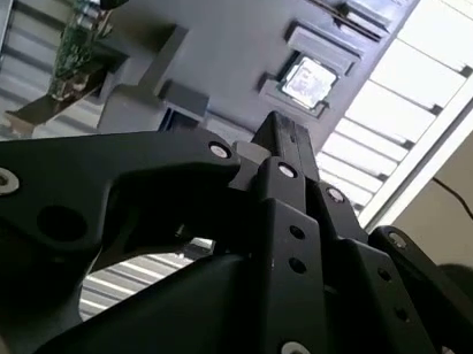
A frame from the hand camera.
Width-wise, the square silver processor chip comes in at 35mm.
